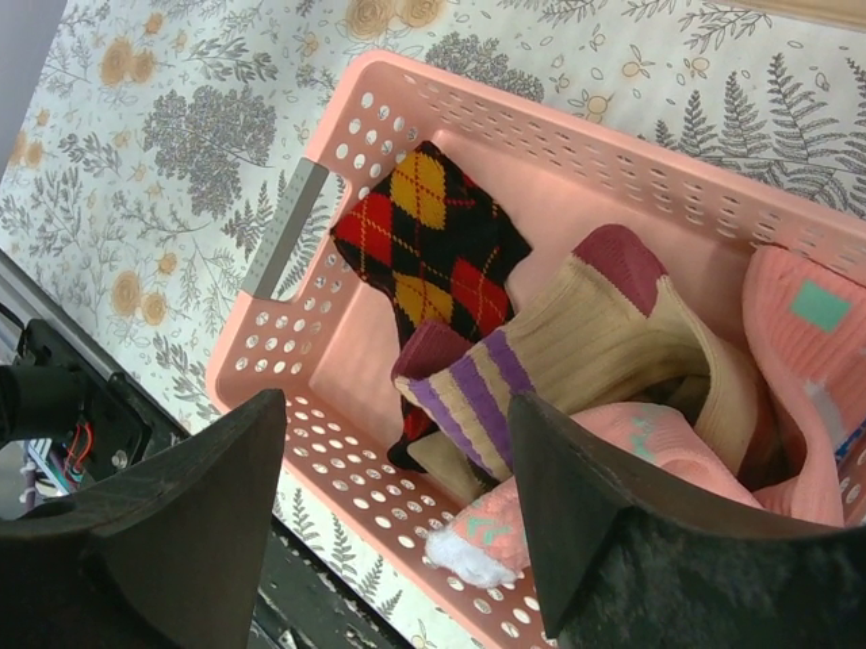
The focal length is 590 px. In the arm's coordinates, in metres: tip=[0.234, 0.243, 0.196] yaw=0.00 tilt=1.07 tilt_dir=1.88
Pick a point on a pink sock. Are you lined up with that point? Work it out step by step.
Pink sock: at (838, 341)
Spot straight below the gripper: (575, 399)
Offset right in the picture ~ 0.114 m
Offset up in the picture ~ 0.023 m
Picture right, in the arm's axes = (cos(yaw), sin(yaw)) = (cos(0.00), sin(0.00)) = (1.000, 0.000)
Picture up, in the arm's axes = (-sin(yaw), cos(yaw)) = (0.000, 1.000)
Move = offset right * picture right + offset up * picture up = 0.114 * (1.000, 0.000) + 0.023 * (0.000, 1.000) = (0.114, 0.023) m
New position = tip + move = (0.234, 0.243) + (0.114, 0.023) = (0.348, 0.266) m
Length of the move = sqrt(0.114**2 + 0.023**2) = 0.116 m
Lined up (within 0.02 m)? 0.116 >= 0.02, so no
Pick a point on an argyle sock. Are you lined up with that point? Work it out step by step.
Argyle sock: at (430, 244)
Spot straight below the gripper: (575, 399)
Offset right in the picture ~ -0.068 m
Offset up in the picture ~ 0.086 m
Picture right, in the arm's axes = (cos(yaw), sin(yaw)) = (cos(0.00), sin(0.00)) = (1.000, 0.000)
Picture up, in the arm's axes = (-sin(yaw), cos(yaw)) = (0.000, 1.000)
Move = offset right * picture right + offset up * picture up = -0.068 * (1.000, 0.000) + 0.086 * (0.000, 1.000) = (-0.068, 0.086) m
New position = tip + move = (0.234, 0.243) + (-0.068, 0.086) = (0.166, 0.329) m
Length of the move = sqrt((-0.068)**2 + 0.086**2) = 0.110 m
Lined up (within 0.02 m)? 0.110 >= 0.02, so no
